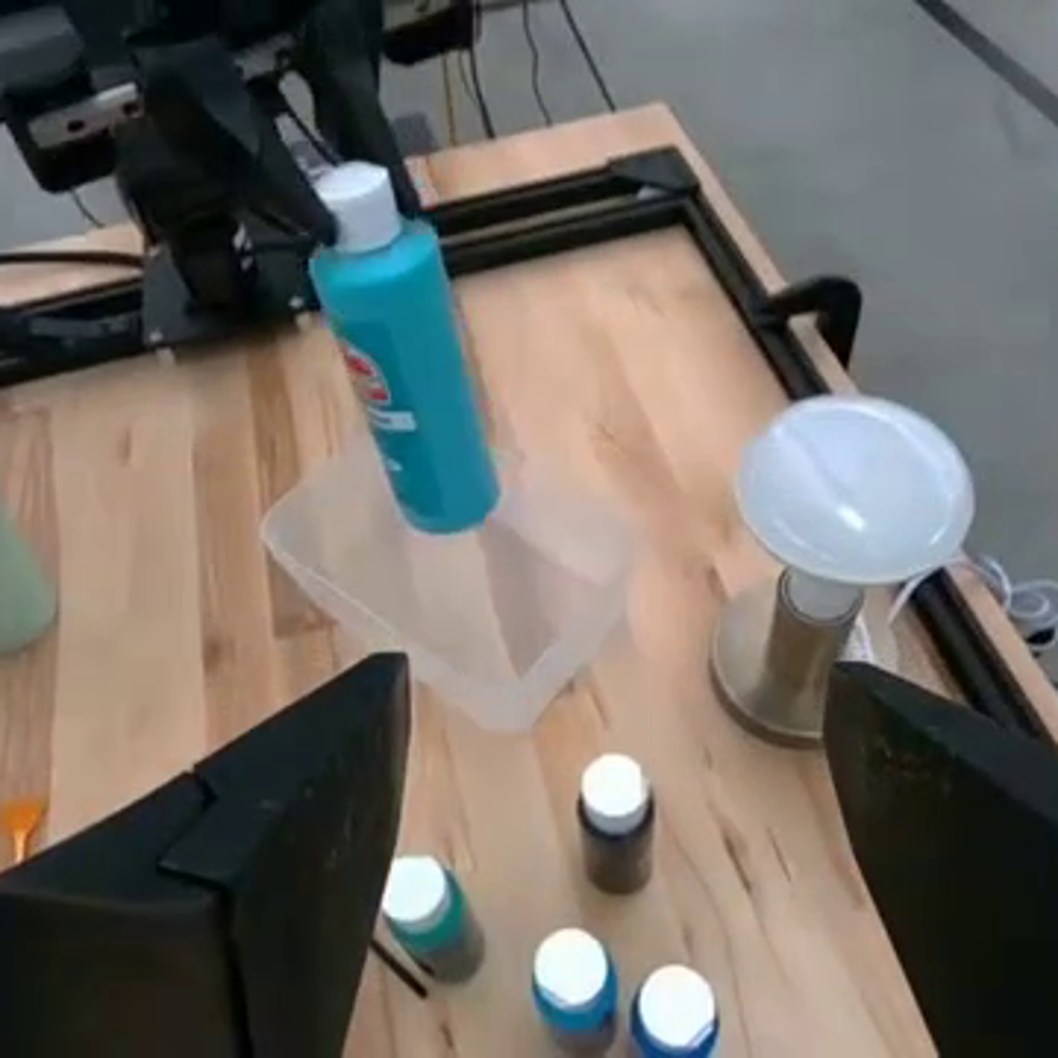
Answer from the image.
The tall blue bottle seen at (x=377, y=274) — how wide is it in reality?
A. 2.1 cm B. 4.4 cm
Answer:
B
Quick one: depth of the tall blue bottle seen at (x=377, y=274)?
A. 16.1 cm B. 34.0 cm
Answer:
B
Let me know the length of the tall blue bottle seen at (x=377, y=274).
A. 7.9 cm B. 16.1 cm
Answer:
B
